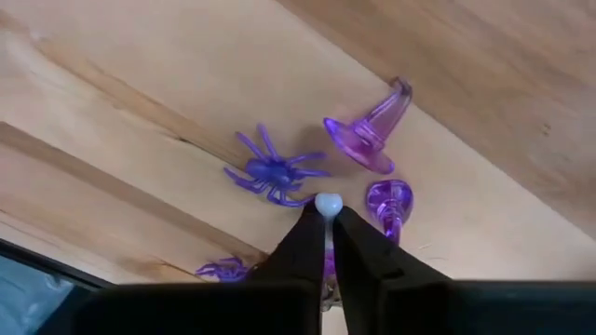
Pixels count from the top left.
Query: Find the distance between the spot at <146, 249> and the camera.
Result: Looks like 141 millimeters.
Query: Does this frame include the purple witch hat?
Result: Yes.
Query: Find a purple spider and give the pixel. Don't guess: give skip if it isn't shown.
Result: <275, 172>
